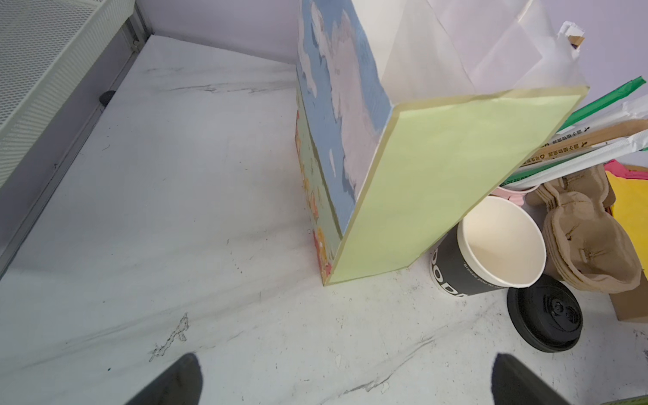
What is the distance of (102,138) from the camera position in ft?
1.333

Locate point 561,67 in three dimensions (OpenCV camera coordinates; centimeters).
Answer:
(13.4, -7.1, 15.2)

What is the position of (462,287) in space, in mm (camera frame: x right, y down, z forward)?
(154, 88, 308)

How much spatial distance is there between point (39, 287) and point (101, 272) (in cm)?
5.3

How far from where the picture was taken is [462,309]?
0.346 metres

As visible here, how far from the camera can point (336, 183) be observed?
207 mm

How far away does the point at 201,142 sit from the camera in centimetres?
41.9

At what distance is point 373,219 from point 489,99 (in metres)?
0.101

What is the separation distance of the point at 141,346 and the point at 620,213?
62.2cm

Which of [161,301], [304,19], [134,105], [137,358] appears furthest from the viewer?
[134,105]

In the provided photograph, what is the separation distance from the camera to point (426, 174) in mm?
161

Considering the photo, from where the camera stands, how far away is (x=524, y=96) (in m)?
0.124

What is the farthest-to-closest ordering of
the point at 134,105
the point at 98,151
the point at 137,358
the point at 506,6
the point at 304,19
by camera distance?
the point at 134,105 > the point at 98,151 > the point at 137,358 > the point at 304,19 > the point at 506,6

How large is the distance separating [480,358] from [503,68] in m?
0.296

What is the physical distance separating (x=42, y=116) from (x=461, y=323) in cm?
43.1

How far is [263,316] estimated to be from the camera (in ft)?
1.065

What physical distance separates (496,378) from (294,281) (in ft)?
0.896

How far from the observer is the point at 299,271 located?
1.147 ft

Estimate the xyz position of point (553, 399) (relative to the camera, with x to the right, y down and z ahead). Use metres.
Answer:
(0.057, 0.046, 0.066)

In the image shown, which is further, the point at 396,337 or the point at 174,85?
the point at 174,85

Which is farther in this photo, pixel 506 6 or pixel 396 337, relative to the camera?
pixel 396 337

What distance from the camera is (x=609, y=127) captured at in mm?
257
